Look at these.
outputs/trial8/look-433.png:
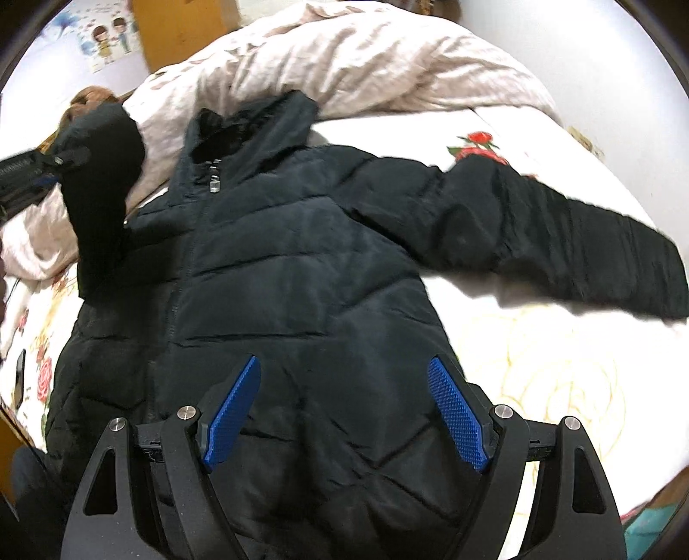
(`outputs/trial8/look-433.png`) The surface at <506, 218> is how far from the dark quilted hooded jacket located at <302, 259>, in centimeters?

Close to 18.4 cm.

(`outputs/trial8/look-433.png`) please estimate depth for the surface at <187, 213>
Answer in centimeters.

Roughly 31.2 cm from the viewpoint.

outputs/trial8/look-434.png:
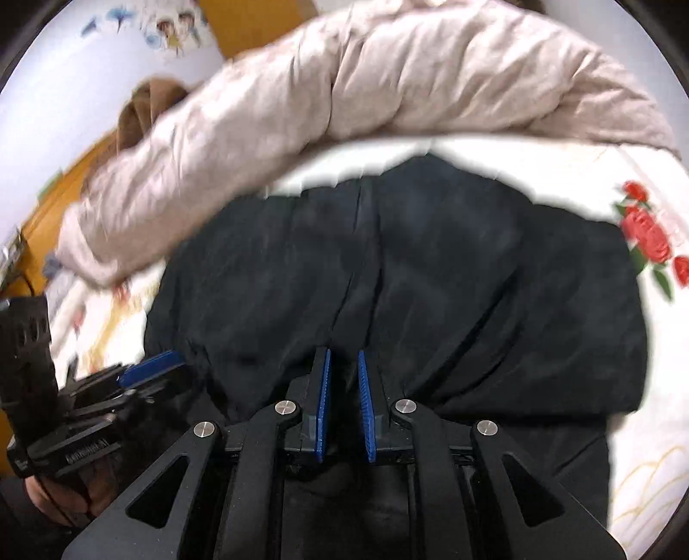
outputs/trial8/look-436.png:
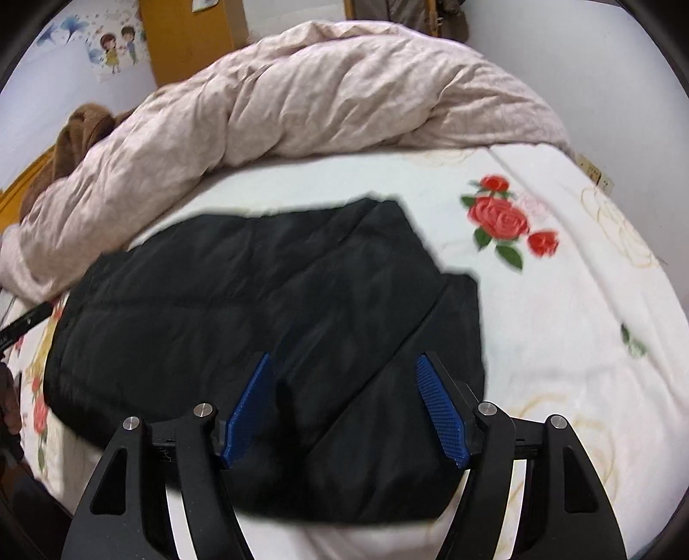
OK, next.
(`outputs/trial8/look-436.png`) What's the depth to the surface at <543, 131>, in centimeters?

35.5 cm from the camera.

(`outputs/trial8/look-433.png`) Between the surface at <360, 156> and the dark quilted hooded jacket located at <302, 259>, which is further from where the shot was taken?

I'd go with the surface at <360, 156>.

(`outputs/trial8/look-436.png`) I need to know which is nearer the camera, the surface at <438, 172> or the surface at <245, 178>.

I'd say the surface at <438, 172>.

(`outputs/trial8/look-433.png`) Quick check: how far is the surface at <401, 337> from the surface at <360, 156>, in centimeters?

Close to 24.5 cm.

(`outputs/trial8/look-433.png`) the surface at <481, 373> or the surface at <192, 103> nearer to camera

The nearer one is the surface at <481, 373>.

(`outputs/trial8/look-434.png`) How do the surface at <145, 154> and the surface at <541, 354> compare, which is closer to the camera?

Closer: the surface at <541, 354>

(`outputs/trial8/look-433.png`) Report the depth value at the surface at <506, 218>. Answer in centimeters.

Looks like 19.5 cm.

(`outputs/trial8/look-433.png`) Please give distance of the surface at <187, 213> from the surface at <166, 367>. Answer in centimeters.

~22.3 cm

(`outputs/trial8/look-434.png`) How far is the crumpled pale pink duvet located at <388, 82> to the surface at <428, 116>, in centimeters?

Estimated: 9.1 cm.

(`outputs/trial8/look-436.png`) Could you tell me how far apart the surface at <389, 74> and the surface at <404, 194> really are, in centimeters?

25.9 cm or so.

